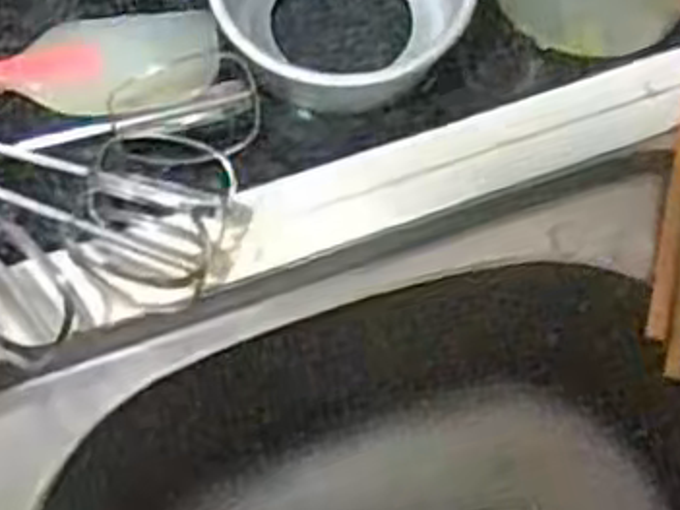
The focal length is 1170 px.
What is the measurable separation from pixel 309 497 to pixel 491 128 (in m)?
0.214

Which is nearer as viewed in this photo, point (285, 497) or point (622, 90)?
point (622, 90)

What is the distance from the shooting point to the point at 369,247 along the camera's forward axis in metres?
0.485

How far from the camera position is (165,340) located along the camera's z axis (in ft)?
1.571

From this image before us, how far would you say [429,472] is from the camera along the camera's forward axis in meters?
0.598

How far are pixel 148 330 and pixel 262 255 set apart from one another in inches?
2.17

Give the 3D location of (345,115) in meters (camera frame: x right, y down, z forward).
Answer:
(0.002, -0.061, 0.505)

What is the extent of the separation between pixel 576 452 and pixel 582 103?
0.597 feet

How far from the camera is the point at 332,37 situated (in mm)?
517

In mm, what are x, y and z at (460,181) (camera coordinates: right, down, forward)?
(50, -31, 493)

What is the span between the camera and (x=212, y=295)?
1.569 feet

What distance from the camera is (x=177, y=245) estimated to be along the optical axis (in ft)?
1.548

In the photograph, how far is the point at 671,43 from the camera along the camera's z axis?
20.20 inches

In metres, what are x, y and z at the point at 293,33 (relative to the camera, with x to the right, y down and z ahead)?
(-0.021, -0.100, 0.521)

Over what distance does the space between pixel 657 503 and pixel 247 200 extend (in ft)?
0.851

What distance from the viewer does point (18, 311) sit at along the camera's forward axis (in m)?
0.467

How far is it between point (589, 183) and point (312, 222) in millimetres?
120

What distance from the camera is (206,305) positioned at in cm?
47.9

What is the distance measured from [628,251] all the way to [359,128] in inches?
4.88
